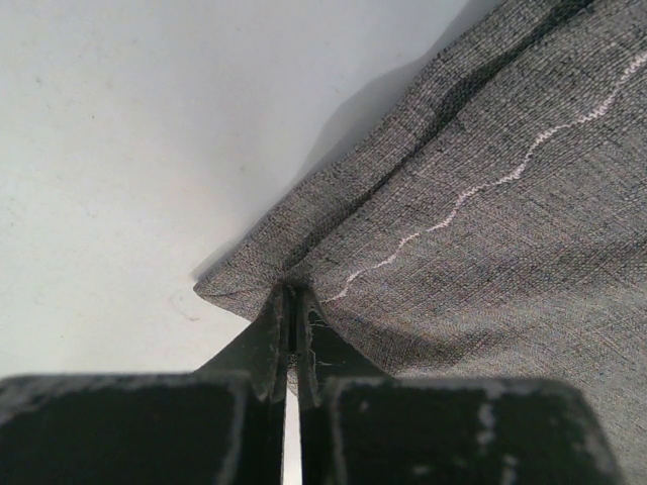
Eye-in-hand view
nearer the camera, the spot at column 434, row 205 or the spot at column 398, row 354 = spot at column 434, row 205
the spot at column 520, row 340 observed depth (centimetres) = 17.0
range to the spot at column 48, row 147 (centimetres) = 11.7
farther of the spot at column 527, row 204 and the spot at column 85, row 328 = spot at column 85, row 328
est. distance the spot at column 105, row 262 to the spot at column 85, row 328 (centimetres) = 4.5
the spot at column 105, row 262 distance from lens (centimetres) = 14.7
